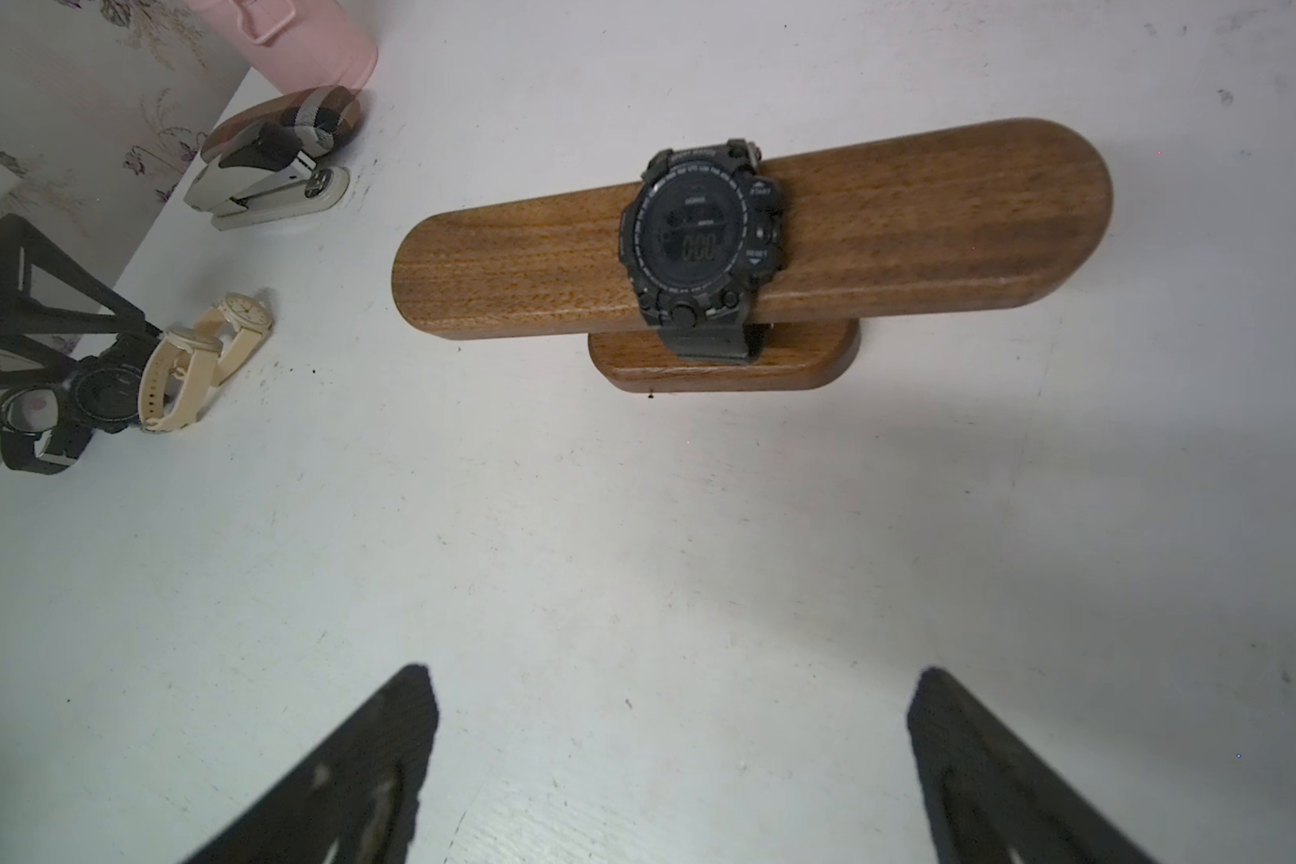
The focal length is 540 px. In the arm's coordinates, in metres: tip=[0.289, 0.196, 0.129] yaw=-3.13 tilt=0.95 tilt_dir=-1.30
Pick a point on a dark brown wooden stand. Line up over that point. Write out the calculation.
Dark brown wooden stand: pixel (926, 226)
Where the gripper would land: (776, 680)
Error right in the image ~ 0.066 m
Error up in the image ~ 0.113 m
Image right, in the arm's axes = (cos(yaw), sin(yaw)) = (cos(-3.13), sin(-3.13)) = (-1.000, -0.012)
Image up, in the arm's axes = (-sin(yaw), cos(yaw)) = (0.012, -1.000)
Move = error right * image right + error up * image up = 0.066 * (-1.000, -0.012) + 0.113 * (0.012, -1.000) = (-0.065, -0.114) m
Goal = tip + move = (0.289, 0.196) + (-0.065, -0.114) = (0.224, 0.082) m
Length of the move = sqrt((-0.065)**2 + (-0.114)**2) = 0.131 m
Lined up before moving (within 0.02 m)? 0.131 >= 0.02, so no
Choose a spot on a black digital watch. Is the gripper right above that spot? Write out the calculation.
Black digital watch: pixel (698, 242)
Where the gripper would land: (776, 680)
Error right in the image ~ 0.000 m
Error up in the image ~ 0.117 m
Image right, in the arm's axes = (cos(yaw), sin(yaw)) = (cos(-3.13), sin(-3.13)) = (-1.000, -0.012)
Image up, in the arm's axes = (-sin(yaw), cos(yaw)) = (0.012, -1.000)
Move = error right * image right + error up * image up = 0.000 * (-1.000, -0.012) + 0.117 * (0.012, -1.000) = (0.001, -0.117) m
Goal = tip + move = (0.289, 0.196) + (0.001, -0.117) = (0.290, 0.079) m
Length of the move = sqrt(0.001**2 + (-0.117)**2) = 0.117 m
Lined up (within 0.02 m)? 0.117 >= 0.02, so no
